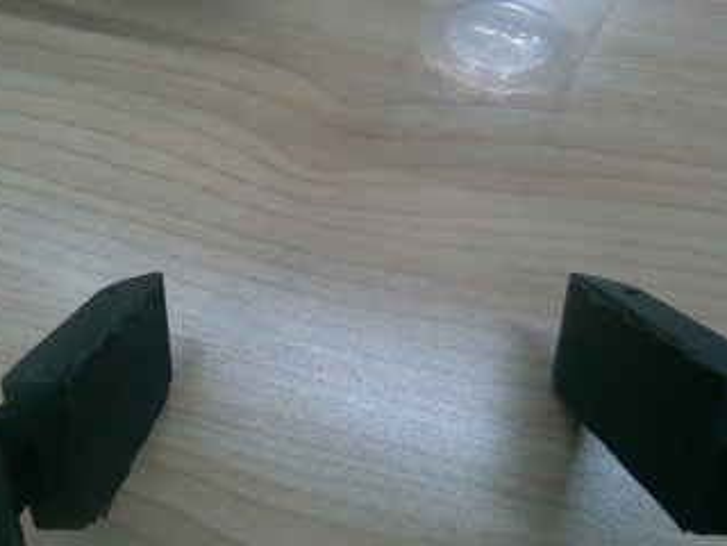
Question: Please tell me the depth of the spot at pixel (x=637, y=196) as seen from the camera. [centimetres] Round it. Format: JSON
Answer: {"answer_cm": 13}

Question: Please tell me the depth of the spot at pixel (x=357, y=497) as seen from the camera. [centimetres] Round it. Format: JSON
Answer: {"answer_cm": 9}

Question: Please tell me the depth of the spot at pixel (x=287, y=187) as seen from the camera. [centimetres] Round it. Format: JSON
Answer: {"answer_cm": 12}

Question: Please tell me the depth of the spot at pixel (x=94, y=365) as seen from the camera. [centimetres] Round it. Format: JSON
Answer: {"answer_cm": 6}

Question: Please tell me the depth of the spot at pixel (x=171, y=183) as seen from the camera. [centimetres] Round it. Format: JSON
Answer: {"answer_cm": 12}

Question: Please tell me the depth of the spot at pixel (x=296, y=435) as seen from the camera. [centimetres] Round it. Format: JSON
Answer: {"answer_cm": 10}

